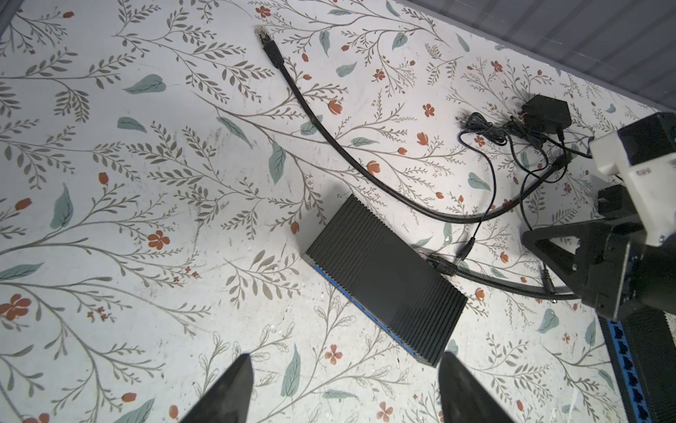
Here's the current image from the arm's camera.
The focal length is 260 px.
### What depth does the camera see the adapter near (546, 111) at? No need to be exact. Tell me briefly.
It's roughly 334 millimetres from the lens.

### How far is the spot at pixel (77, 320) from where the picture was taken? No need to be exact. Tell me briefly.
I'd estimate 191 millimetres.

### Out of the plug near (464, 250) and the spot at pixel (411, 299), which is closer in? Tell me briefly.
Looks like the spot at pixel (411, 299).

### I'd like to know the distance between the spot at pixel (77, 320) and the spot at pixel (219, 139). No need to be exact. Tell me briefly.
Roughly 164 millimetres.

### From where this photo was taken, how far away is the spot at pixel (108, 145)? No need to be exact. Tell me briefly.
The spot at pixel (108, 145) sits about 226 millimetres away.

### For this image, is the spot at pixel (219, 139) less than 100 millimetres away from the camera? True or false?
False

